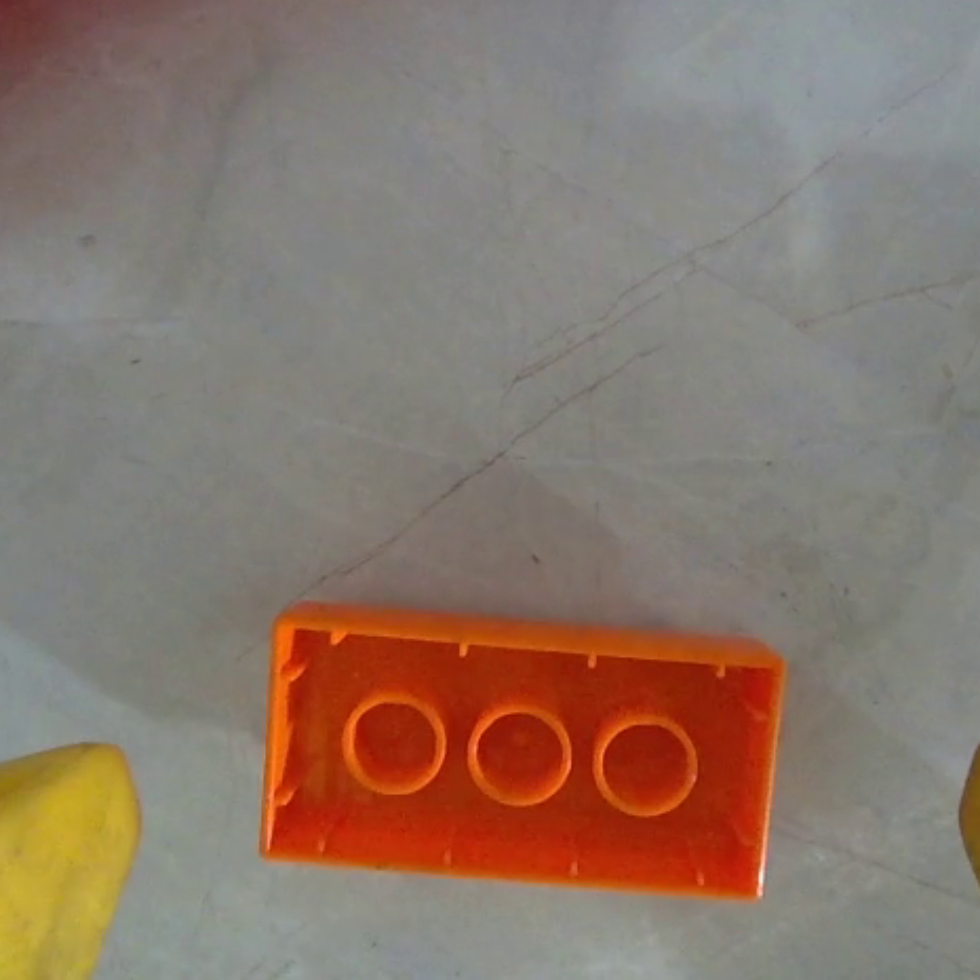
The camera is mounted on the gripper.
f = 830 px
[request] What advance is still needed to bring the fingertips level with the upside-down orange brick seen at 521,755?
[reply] Approximately 0.5 inches
